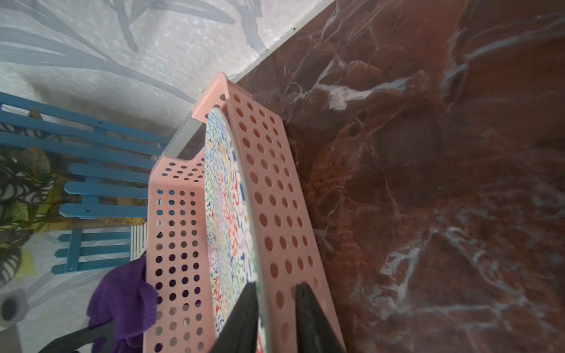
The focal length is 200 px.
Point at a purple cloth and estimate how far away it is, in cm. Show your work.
Location: (124, 298)
Edges: (89, 305), (156, 305)
Size in the image = 156 - 89 = 67 px
True size: about 7.7 cm
Distance = focal length * true size / size in the image = 200 * 7.7 / 67 = 23.0 cm
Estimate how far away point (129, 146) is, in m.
0.431
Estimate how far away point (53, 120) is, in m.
0.375
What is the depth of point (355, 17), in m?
0.183
